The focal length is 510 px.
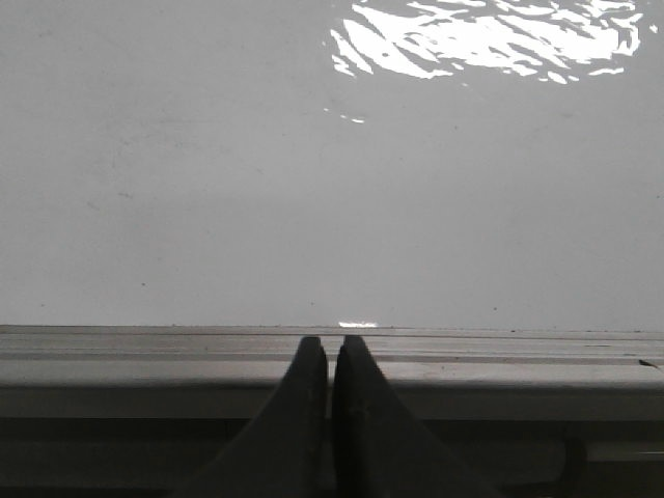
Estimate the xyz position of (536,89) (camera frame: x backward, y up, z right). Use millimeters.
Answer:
(-185, 50, 73)

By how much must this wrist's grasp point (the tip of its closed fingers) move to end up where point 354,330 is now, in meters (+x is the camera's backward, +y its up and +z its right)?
(-0.059, -0.002, 0.008)

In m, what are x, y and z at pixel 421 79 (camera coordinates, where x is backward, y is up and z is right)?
(-0.184, 0.054, 0.032)

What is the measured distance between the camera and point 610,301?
0.581ft

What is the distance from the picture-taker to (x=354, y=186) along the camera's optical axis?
18.0cm

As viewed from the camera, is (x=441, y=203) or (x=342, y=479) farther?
(x=441, y=203)

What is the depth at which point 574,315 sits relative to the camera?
6.96 inches

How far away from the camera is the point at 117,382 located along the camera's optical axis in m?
0.149

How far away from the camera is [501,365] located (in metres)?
0.169

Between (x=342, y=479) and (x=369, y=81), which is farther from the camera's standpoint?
(x=369, y=81)

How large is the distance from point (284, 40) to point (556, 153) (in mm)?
105

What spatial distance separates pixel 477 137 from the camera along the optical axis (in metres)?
0.183

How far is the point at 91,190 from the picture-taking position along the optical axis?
17.9cm

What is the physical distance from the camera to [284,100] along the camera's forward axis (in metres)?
0.183

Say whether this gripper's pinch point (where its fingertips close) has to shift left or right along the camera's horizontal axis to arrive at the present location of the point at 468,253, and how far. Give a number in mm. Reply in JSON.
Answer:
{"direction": "right", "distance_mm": 48}

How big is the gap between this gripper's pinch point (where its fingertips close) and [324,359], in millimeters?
17

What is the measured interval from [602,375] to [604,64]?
10.8cm

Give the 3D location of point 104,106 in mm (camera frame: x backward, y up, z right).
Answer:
(-182, 43, -80)

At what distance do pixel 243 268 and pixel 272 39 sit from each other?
0.082 meters

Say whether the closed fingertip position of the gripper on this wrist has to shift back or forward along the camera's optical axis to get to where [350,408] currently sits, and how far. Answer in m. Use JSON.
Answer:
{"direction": "back", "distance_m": 0.032}

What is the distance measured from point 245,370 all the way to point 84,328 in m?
0.059

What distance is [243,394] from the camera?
15.3 centimetres

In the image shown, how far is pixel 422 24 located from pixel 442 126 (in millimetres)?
38
